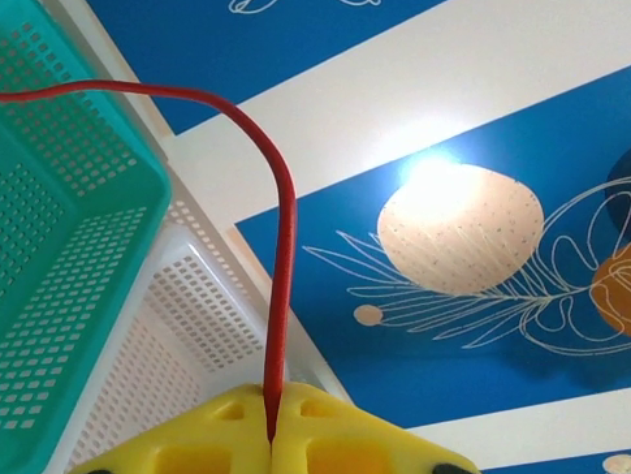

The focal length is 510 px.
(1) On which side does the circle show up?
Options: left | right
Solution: right
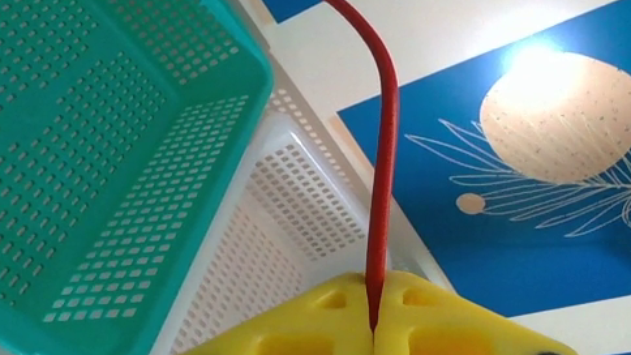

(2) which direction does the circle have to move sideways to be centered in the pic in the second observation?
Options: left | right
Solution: left
